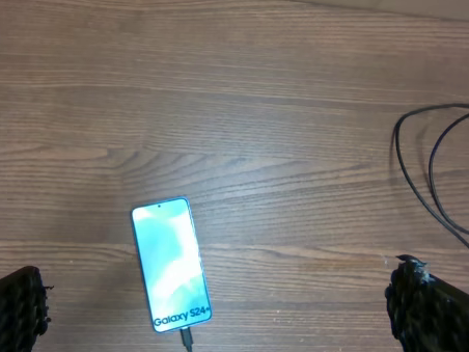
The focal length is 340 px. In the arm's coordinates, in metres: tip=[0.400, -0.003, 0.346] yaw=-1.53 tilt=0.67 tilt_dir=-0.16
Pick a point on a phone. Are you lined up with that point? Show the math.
Phone: pixel (163, 227)
Spot straight below the gripper: (164, 243)
Offset right in the picture: about -0.002 m
Offset up in the picture: about 0.020 m
Picture right, in the arm's axes = (cos(yaw), sin(yaw)) = (cos(-1.53), sin(-1.53)) = (0.041, -0.999)
Picture up, in the arm's axes = (-sin(yaw), cos(yaw)) = (0.999, 0.041)
Move = offset right * picture right + offset up * picture up = -0.002 * (0.041, -0.999) + 0.020 * (0.999, 0.041) = (0.020, 0.003) m
Target = tip + move = (0.400, -0.003) + (0.020, 0.003) = (0.420, 0.000) m
Distance to move = sqrt(0.020^2 + 0.003^2) = 0.02022 m
Lined up (within 0.02 m)? 0.02022 >= 0.02, so no
